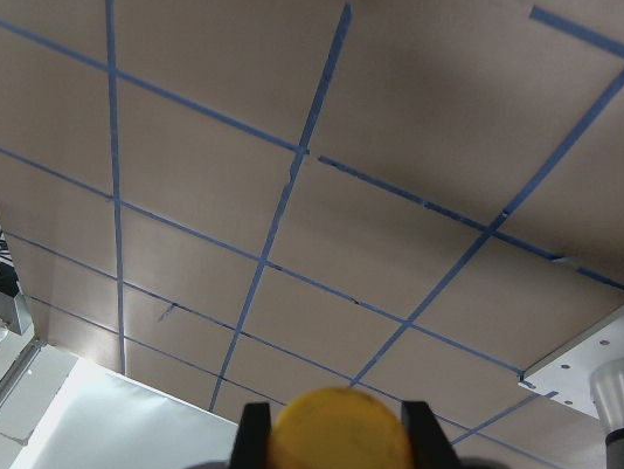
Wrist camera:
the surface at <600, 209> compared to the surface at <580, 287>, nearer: The surface at <600, 209>.
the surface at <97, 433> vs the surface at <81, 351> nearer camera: The surface at <81, 351>.
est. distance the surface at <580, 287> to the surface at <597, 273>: 3.2 cm.
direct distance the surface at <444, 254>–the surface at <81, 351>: 101.6 cm.
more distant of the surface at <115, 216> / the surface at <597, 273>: The surface at <115, 216>.
